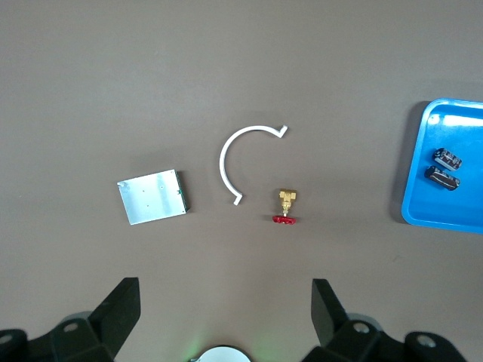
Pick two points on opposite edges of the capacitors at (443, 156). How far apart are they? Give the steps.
Real span: about 5.7 cm
Edge pixels: (434, 151), (459, 166)
Apparent span = sqrt((459 - 434)^2 + (166 - 151)^2) = 29 px
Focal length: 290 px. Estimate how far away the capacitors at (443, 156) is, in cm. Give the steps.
Depth = focal length * real span / apparent span = 290 * 5.7 / 29 = 57.0 cm
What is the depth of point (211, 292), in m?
0.701
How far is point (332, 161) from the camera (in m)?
0.632
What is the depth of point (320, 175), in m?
0.639
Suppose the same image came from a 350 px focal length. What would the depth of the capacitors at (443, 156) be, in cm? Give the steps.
Depth = focal length * real span / apparent span = 350 * 5.7 / 29 = 68.8 cm
